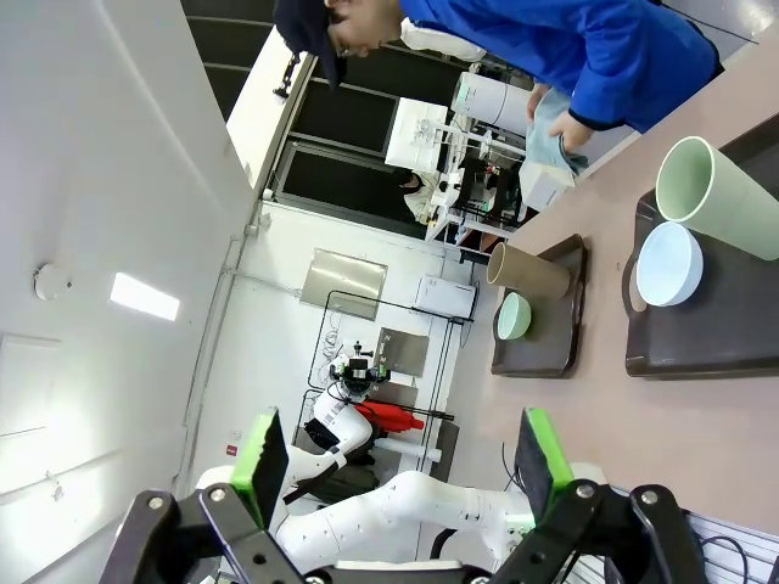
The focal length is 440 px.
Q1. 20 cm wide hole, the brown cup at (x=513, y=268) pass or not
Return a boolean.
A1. true

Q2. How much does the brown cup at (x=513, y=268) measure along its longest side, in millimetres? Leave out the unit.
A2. 172

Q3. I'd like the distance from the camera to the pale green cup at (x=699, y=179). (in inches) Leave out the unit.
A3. 14.4

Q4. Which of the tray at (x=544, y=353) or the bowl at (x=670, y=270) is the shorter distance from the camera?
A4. bowl

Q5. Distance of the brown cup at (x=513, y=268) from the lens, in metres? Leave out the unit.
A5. 0.824

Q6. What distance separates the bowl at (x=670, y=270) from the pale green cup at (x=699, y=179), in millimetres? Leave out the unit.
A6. 148

